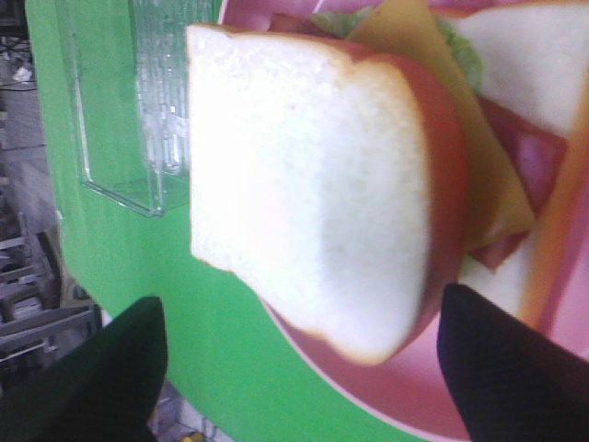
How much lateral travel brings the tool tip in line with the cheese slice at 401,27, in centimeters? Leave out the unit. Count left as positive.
-3.4
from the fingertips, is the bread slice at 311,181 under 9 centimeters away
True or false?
true
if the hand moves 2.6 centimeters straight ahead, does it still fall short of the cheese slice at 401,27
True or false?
true
